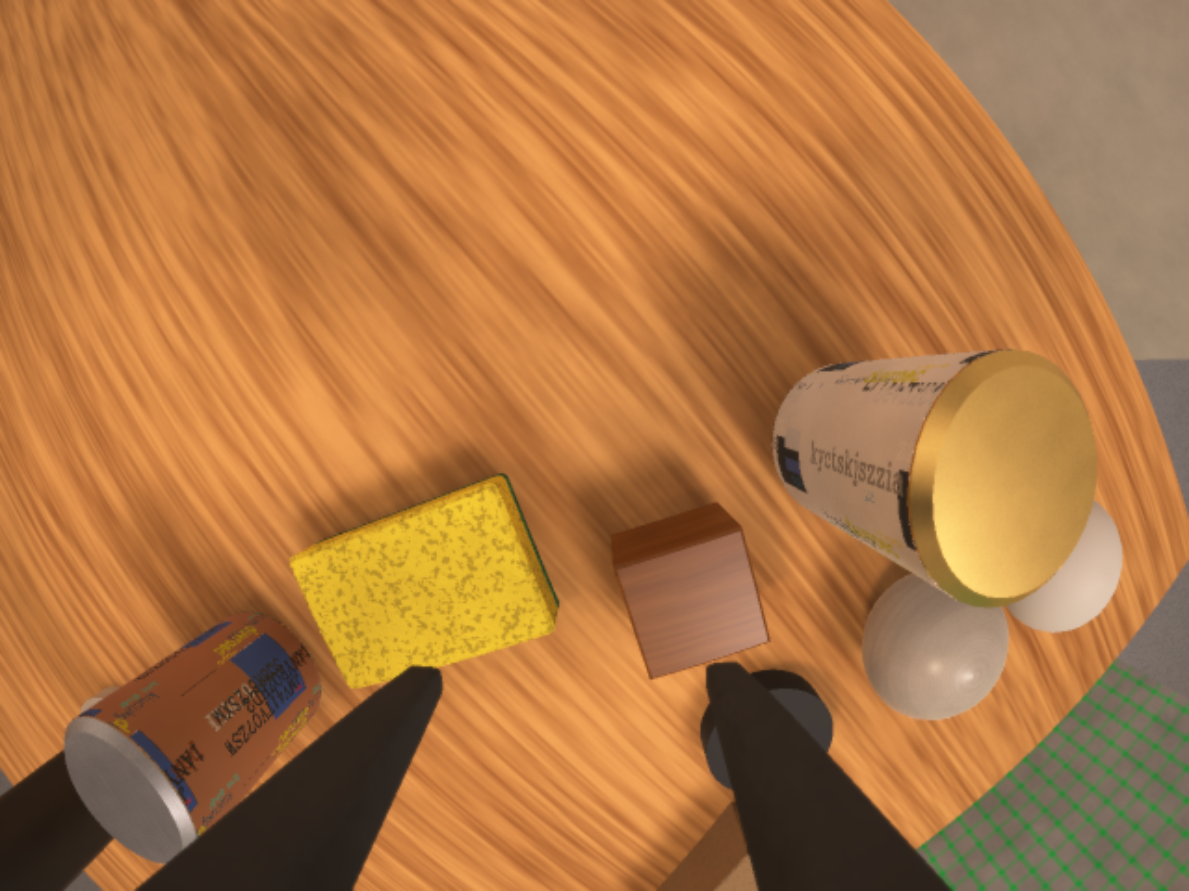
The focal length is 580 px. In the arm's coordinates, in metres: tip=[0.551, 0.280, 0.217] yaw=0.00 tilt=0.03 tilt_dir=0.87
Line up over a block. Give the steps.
Block: at (690, 589)
Where the gripper would land: (586, 530)
Error right in the picture ≈ 0.036 m
Error up in the picture ≈ -0.011 m
Picture right, in the arm's axes = (cos(yaw), sin(yaw)) = (cos(0.00), sin(0.00)) = (1.000, 0.000)
Picture up, in the arm's axes = (-sin(yaw), cos(yaw)) = (0.000, 1.000)
Move = error right · picture right + error up · picture up = 0.036 · (1.000, 0.000) + (-0.011) · (0.000, 1.000) = (0.036, -0.011) m
New position = tip + move = (0.551, 0.280) + (0.036, -0.011) = (0.587, 0.269) m
Length of the move = √(0.036² + (-0.011)²) = 0.038 m
Lined up before the move (within 0.02 m)? 0.038 ≥ 0.02, so no
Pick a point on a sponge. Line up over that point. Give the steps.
Sponge: at (428, 583)
Where the gripper would land: (586, 530)
Error right in the picture ≈ -0.062 m
Error up in the picture ≈ -0.013 m
Picture right, in the arm's axes = (cos(yaw), sin(yaw)) = (cos(0.00), sin(0.00)) = (1.000, 0.000)
Picture up, in the arm's axes = (-sin(yaw), cos(yaw)) = (0.000, 1.000)
Move = error right · picture right + error up · picture up = -0.062 · (1.000, 0.000) + (-0.013) · (0.000, 1.000) = (-0.062, -0.013) m
New position = tip + move = (0.551, 0.280) + (-0.062, -0.013) = (0.489, 0.267) m
Length of the move = √((-0.062)² + (-0.013)²) = 0.063 m
Lined up before the move (within 0.02 m)? 0.063 ≥ 0.02, so no
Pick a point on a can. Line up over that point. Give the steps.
Can: at (946, 464)
Where the gripper would land: (586, 530)
Error right in the picture ≈ 0.085 m
Error up in the picture ≈ 0.039 m
Picture right, in the arm's axes = (cos(yaw), sin(yaw)) = (cos(0.00), sin(0.00)) = (1.000, 0.000)
Picture up, in the arm's axes = (-sin(yaw), cos(yaw)) = (0.000, 1.000)
Move = error right · picture right + error up · picture up = 0.085 · (1.000, 0.000) + 0.039 · (0.000, 1.000) = (0.085, 0.039) m
New position = tip + move = (0.551, 0.280) + (0.085, 0.039) = (0.636, 0.319) m
Length of the move = √(0.085² + 0.039²) = 0.094 m
Lined up before the move (within 0.02 m)? 0.094 ≥ 0.02, so no
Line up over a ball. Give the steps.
Ball: at (931, 650)
Where the gripper would land: (586, 530)
Error right in the picture ≈ 0.129 m
Error up in the picture ≈ -0.042 m
Picture right, in the arm's axes = (cos(yaw), sin(yaw)) = (cos(0.00), sin(0.00)) = (1.000, 0.000)
Picture up, in the arm's axes = (-sin(yaw), cos(yaw)) = (0.000, 1.000)
Move = error right · picture right + error up · picture up = 0.129 · (1.000, 0.000) + (-0.042) · (0.000, 1.000) = (0.129, -0.042) m
New position = tip + move = (0.551, 0.280) + (0.129, -0.042) = (0.680, 0.238) m
Length of the move = √(0.129² + (-0.042)²) = 0.136 m
Lined up before the move (within 0.02 m)? 0.136 ≥ 0.02, so no
